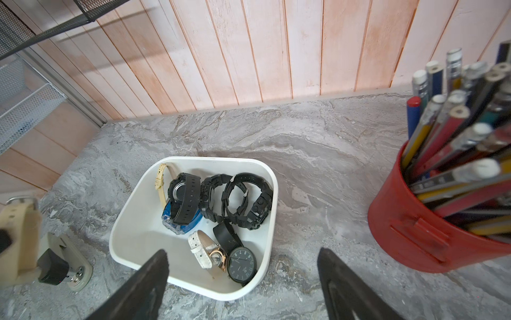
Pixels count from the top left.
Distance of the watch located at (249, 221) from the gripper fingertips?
15 centimetres.
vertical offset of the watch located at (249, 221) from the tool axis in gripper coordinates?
Down: 9 centimetres.
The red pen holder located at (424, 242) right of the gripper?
Yes.
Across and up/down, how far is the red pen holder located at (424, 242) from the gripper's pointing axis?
Right: 15 centimetres, down: 4 centimetres.
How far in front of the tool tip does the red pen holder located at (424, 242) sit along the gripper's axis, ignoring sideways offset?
4 centimetres.
